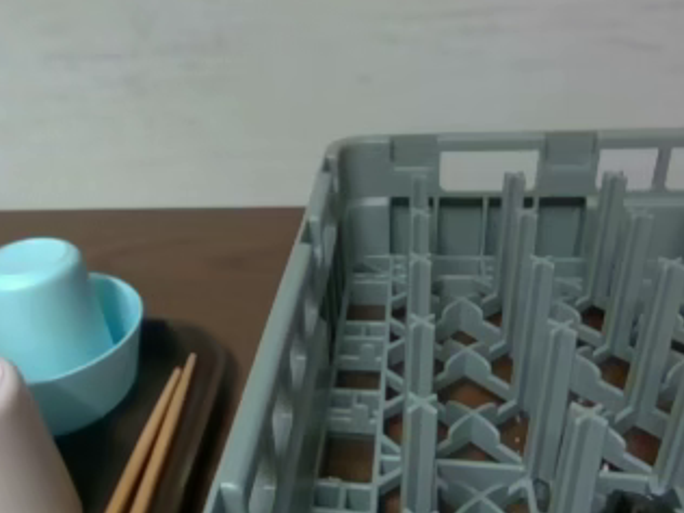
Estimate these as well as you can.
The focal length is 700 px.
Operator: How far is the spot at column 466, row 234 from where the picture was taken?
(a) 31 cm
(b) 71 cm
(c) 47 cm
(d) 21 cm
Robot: c
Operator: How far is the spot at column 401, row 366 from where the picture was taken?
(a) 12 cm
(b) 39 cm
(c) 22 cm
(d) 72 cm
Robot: b
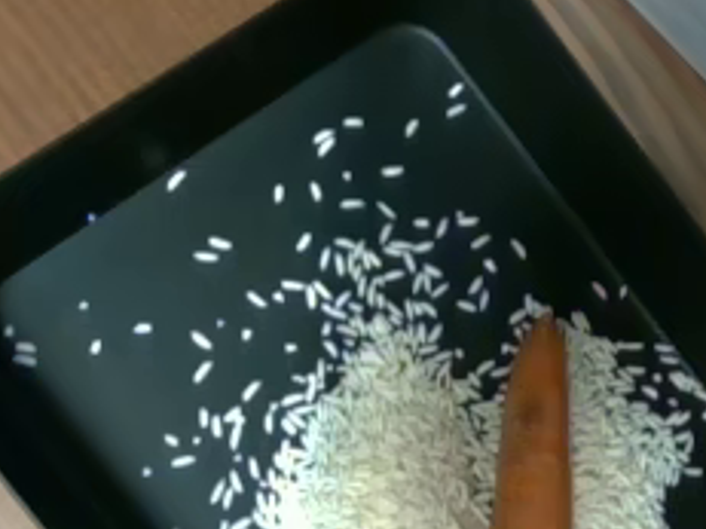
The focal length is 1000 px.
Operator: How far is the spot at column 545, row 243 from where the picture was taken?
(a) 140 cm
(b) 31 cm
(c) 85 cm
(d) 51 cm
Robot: b
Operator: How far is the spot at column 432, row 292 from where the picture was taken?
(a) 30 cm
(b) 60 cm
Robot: a
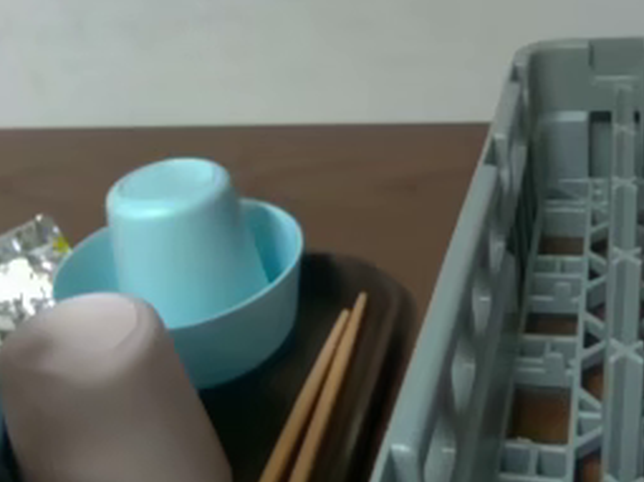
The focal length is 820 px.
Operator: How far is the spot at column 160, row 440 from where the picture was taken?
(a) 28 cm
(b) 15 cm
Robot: a
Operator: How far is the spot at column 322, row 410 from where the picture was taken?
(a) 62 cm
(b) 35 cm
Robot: b
